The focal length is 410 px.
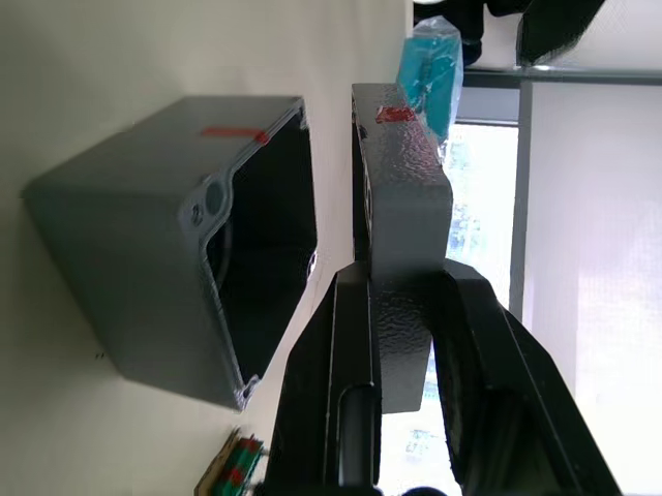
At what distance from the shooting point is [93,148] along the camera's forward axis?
108mm

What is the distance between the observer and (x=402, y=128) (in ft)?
0.351

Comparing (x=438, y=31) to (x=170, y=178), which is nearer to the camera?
(x=170, y=178)

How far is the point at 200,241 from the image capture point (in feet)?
0.285

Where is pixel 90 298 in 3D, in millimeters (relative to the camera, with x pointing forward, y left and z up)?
(105, 63, -14)

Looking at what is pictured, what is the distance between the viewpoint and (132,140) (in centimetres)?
11.2

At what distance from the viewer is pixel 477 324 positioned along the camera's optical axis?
68 mm

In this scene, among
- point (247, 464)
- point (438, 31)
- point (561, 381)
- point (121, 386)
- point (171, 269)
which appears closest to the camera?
point (561, 381)

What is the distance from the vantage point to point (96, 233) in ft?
0.295

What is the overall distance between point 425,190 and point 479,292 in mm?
22

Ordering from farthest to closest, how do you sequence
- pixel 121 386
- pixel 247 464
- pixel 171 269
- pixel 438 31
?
pixel 438 31 > pixel 247 464 > pixel 121 386 > pixel 171 269

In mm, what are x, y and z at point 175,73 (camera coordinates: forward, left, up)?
(139, 54, 59)

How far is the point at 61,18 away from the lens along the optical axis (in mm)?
95

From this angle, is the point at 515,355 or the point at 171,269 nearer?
the point at 515,355

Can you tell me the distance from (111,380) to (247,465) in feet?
0.395

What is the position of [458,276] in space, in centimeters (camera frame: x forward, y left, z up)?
(8.2, -2.5, -0.6)

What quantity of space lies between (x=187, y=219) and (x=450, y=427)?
6.4 centimetres

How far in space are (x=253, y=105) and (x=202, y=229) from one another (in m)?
0.060

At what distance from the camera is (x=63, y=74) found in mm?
97

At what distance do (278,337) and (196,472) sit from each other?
0.101m

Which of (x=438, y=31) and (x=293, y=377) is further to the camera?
(x=438, y=31)

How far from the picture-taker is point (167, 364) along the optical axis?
0.113 meters

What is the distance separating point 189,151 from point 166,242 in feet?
0.095
